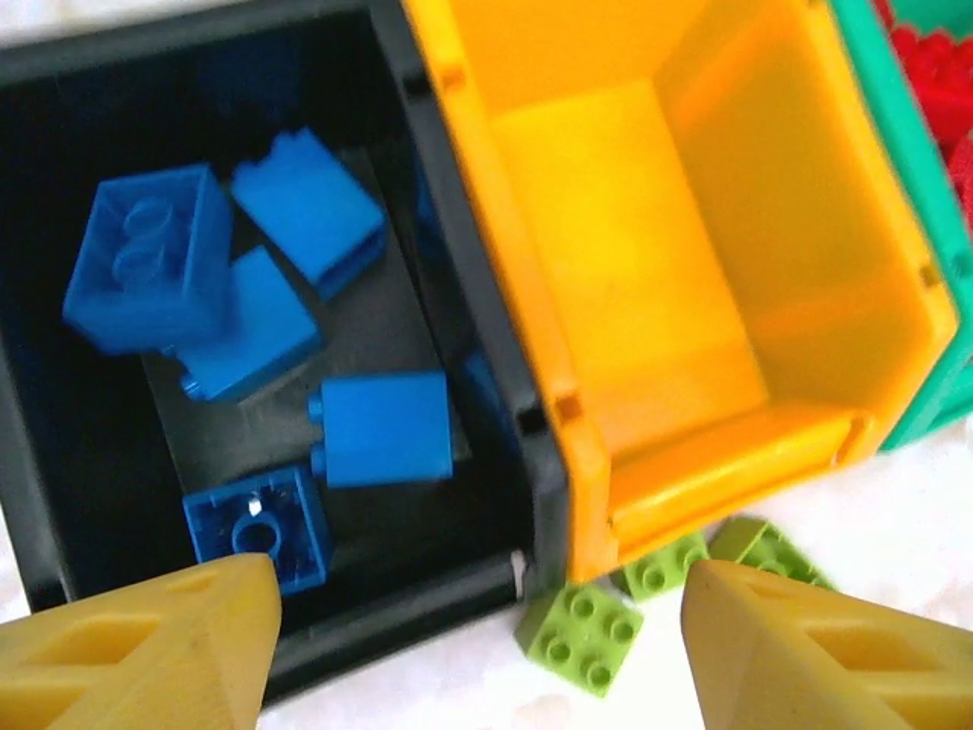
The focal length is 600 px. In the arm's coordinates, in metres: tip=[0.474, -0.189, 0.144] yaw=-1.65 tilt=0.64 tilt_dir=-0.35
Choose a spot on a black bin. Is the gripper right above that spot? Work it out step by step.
Black bin: at (46, 457)
Where the gripper would land: (413, 518)
Offset right in the picture ~ -0.088 m
Offset up in the picture ~ 0.019 m
Picture right, in the arm's axes = (cos(yaw), sin(yaw)) = (cos(-1.65), sin(-1.65)) = (-0.079, -0.997)
Picture up, in the arm's axes = (-sin(yaw), cos(yaw)) = (0.997, -0.079)
Move = offset right * picture right + offset up * picture up = -0.088 * (-0.079, -0.997) + 0.019 * (0.997, -0.079) = (0.026, 0.086) m
Target = tip + move = (0.474, -0.189) + (0.026, 0.086) = (0.500, -0.103) m
Distance to move = sqrt(0.026**2 + 0.086**2) = 0.090 m
Lined up (within 0.02 m)? 0.090 >= 0.02, so no
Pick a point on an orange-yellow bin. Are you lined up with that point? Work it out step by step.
Orange-yellow bin: at (639, 259)
Where the gripper would land: (413, 518)
Offset right in the picture ~ 0.085 m
Offset up in the picture ~ 0.099 m
Picture right, in the arm's axes = (cos(yaw), sin(yaw)) = (cos(-1.65), sin(-1.65)) = (-0.079, -0.997)
Picture up, in the arm's axes = (-sin(yaw), cos(yaw)) = (0.997, -0.079)
Move = offset right * picture right + offset up * picture up = 0.085 * (-0.079, -0.997) + 0.099 * (0.997, -0.079) = (0.092, -0.093) m
Target = tip + move = (0.474, -0.189) + (0.092, -0.093) = (0.566, -0.282) m
Distance to move = sqrt(0.092**2 + (-0.093)**2) = 0.131 m
Lined up (within 0.02 m)? 0.131 >= 0.02, so no
